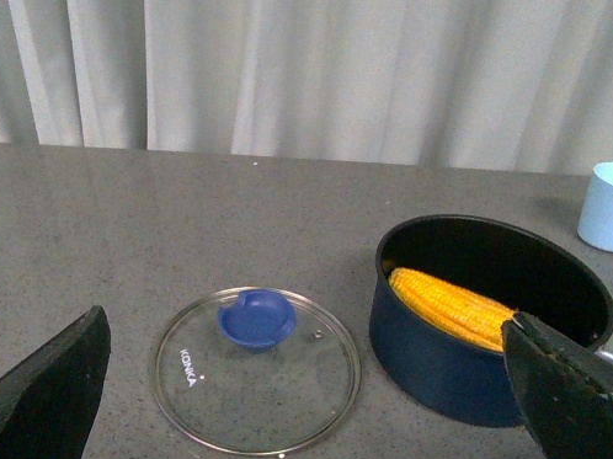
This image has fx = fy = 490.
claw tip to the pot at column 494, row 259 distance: 40 cm
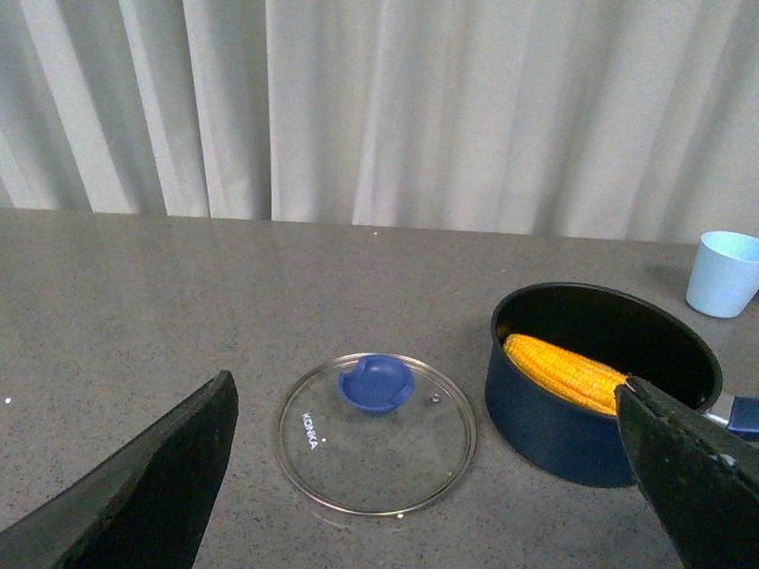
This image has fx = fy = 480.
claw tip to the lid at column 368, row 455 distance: 30 cm
